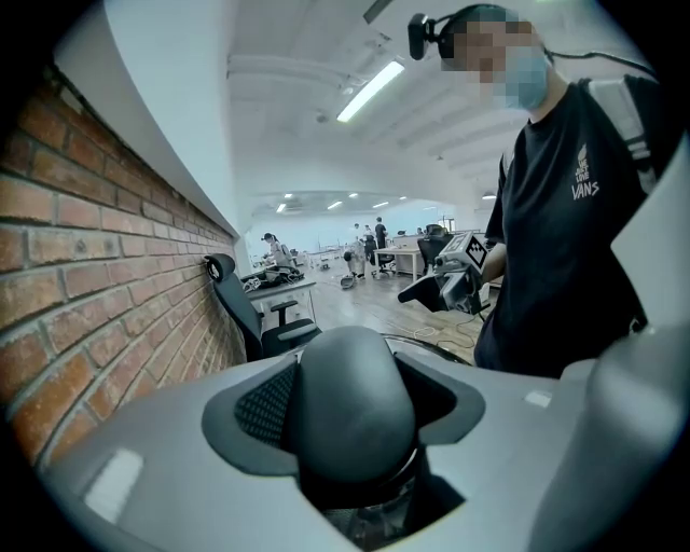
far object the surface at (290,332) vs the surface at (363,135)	the surface at (363,135)
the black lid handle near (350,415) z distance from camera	65mm
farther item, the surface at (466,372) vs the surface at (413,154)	the surface at (413,154)
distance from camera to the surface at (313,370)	96mm
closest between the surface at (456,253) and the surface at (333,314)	the surface at (456,253)
